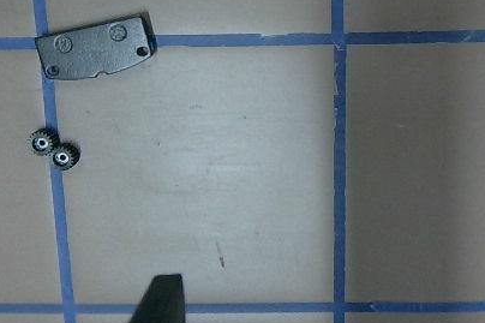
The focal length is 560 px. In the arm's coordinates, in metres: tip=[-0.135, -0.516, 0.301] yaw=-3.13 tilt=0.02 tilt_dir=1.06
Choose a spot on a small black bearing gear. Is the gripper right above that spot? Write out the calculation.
Small black bearing gear: pixel (43, 139)
Going straight down, the gripper lands at: (328, 104)
Error right in the picture ≈ -0.235 m
Error up in the picture ≈ -0.023 m
Picture right, in the arm's axes = (cos(yaw), sin(yaw)) = (cos(-3.13), sin(-3.13)) = (-1.000, -0.012)
Picture up, in the arm's axes = (-sin(yaw), cos(yaw)) = (0.012, -1.000)
Move = error right × picture right + error up × picture up = -0.235 × (-1.000, -0.012) + (-0.023) × (0.012, -1.000) = (0.235, 0.026) m
Goal = tip + move = (-0.135, -0.516) + (0.235, 0.026) = (0.100, -0.490) m
Length of the move = √(0.235² + 0.026²) = 0.236 m
Lined up (within 0.02 m)? 0.236 ≥ 0.02, so no
